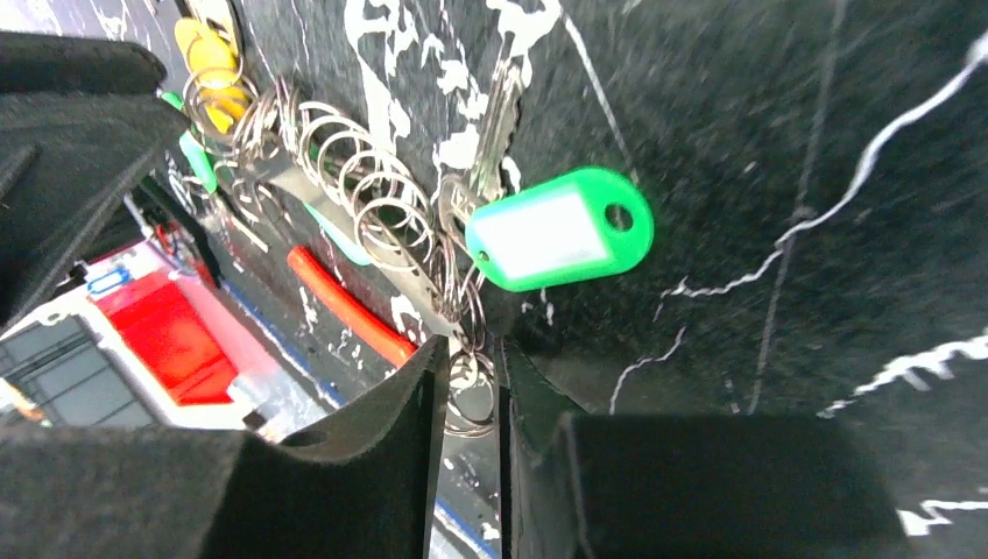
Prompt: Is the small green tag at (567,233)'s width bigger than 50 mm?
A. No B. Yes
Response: A

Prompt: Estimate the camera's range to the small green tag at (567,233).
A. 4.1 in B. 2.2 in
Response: A

